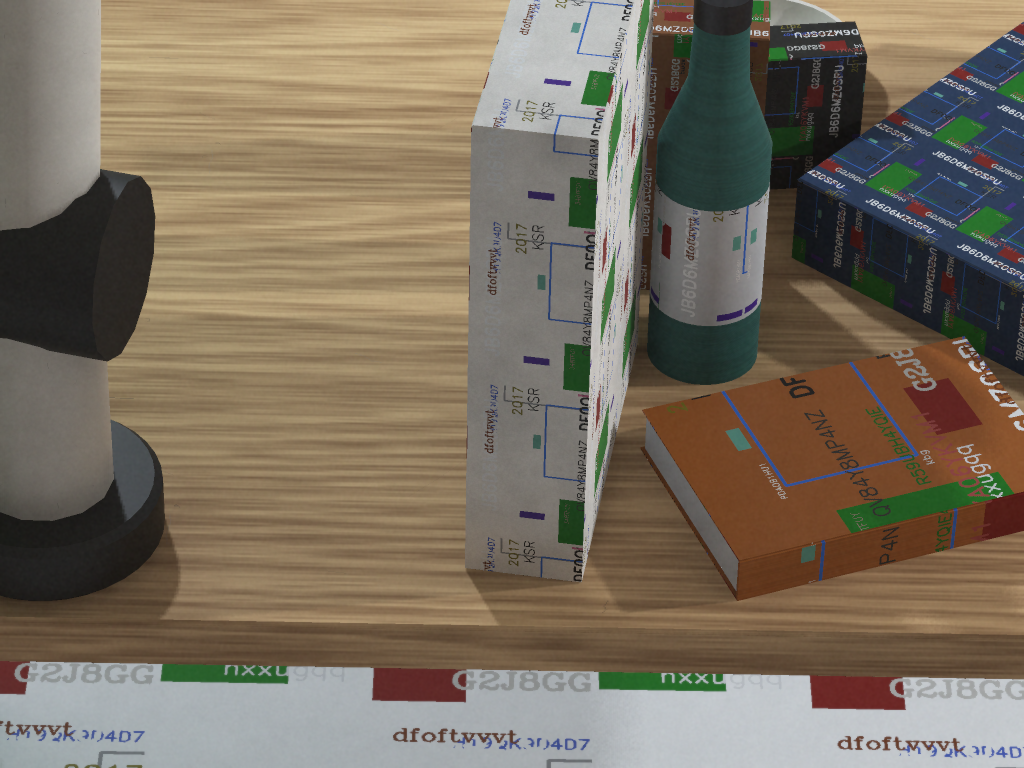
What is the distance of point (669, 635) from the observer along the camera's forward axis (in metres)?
1.95

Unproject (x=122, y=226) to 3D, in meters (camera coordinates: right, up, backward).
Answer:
(-0.186, 0.075, -1.867)

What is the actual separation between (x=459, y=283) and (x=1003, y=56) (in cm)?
35.0

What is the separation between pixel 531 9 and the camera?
189.2 centimetres

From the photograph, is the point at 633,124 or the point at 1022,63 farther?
the point at 1022,63

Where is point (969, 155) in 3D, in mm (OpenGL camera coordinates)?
(254, 127, -2180)

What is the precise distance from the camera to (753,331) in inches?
82.68

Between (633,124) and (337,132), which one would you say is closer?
(633,124)

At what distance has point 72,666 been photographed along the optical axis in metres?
2.99

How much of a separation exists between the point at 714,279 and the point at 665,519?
0.14 m

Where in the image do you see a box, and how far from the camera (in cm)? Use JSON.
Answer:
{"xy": [553, 276], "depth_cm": 186.0}

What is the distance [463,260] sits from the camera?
2.19 m

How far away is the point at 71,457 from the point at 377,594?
0.17m

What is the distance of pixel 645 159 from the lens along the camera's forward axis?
2049 mm

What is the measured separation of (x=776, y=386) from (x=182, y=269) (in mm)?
348

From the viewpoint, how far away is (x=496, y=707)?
2960 mm

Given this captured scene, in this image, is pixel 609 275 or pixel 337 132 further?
pixel 337 132

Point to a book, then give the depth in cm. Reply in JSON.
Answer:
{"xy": [844, 466], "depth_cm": 201.1}

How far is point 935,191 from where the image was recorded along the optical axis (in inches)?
84.74
